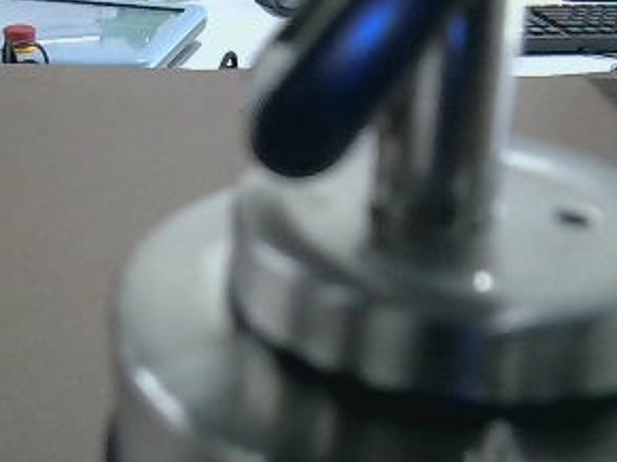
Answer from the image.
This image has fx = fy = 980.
1. Depth estimate for pixel (306,287), please. In millimeters, please.
157 mm, roughly.
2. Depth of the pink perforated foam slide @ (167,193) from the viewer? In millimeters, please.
This photo doesn't show any pink perforated foam slide.
3. Locate any cap and estimate the distance from the camera (millimeters).
(459,412), 154 mm
4. Distance, pixel (374,58) to pixel (202,435)? In millimeters, please.
Just about 61 mm.
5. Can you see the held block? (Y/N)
N.
